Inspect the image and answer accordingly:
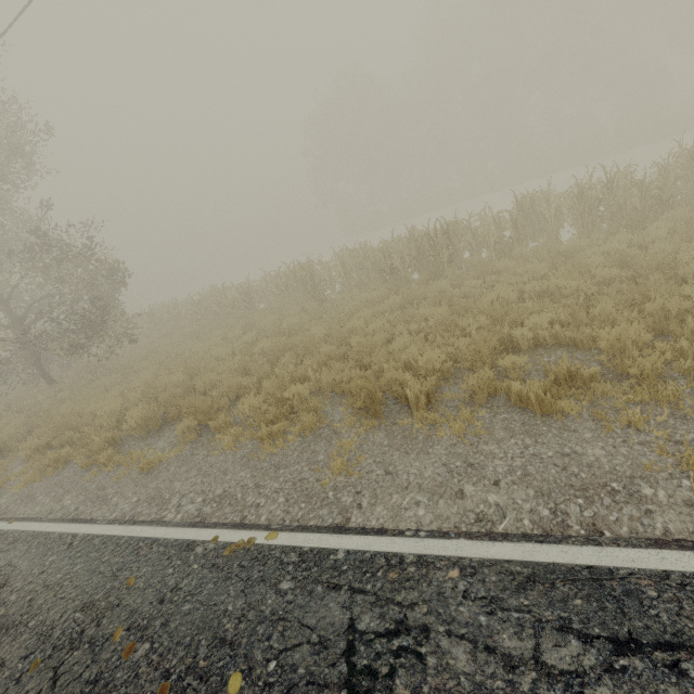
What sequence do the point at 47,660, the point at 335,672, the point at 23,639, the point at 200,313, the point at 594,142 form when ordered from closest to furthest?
the point at 335,672 < the point at 47,660 < the point at 23,639 < the point at 200,313 < the point at 594,142

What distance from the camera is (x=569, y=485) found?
3.42m

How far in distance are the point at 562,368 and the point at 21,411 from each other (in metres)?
17.6

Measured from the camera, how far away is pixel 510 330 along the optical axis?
22.8 feet

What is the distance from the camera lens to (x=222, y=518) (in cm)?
465

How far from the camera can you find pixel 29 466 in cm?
884

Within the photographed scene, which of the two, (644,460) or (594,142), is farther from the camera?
(594,142)

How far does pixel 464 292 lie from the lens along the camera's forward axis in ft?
30.9

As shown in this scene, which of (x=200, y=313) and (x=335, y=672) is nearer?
(x=335, y=672)

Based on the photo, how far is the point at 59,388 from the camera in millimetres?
15062

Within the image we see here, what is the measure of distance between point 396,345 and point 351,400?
1.68m

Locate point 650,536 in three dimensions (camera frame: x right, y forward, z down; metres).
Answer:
(2.41, 2.76, 1.50)

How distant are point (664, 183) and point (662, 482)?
975 cm

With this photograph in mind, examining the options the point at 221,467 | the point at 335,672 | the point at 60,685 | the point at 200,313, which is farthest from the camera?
the point at 200,313

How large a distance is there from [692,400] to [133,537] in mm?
7044

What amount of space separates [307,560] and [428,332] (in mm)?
5755

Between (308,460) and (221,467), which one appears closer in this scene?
(308,460)

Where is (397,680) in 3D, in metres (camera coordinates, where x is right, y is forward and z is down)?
(0.34, 2.36, 2.26)

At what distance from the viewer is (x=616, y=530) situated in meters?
2.88

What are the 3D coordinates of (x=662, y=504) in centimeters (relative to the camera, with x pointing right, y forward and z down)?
(269, 296, 135)

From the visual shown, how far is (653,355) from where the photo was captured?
3.88m

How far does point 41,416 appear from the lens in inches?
461
